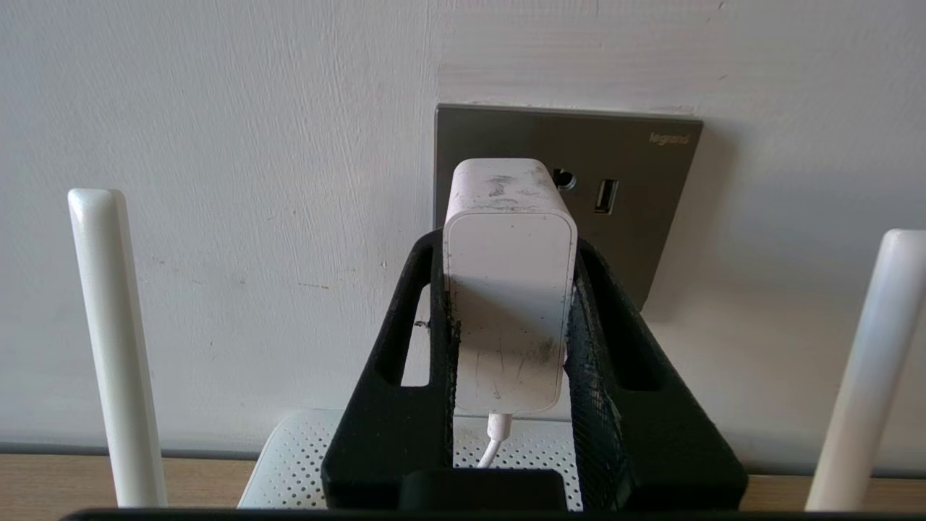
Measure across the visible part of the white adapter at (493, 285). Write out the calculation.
Actual span ≈ 2.9 cm
Opposite edges: (447, 285), (571, 285)
Span in pixels = 571 − 447 = 124 px
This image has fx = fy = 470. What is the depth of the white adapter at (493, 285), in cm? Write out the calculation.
Depth = focal length × actual span / span in pixels = 470 × 2.9 / 124 = 11.0 cm
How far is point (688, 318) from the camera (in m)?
0.21
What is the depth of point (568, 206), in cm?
17.2
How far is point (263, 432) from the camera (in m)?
0.25
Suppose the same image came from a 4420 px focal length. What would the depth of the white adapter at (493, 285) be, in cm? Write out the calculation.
Depth = focal length × actual span / span in pixels = 4420 × 2.9 / 124 = 103.4 cm
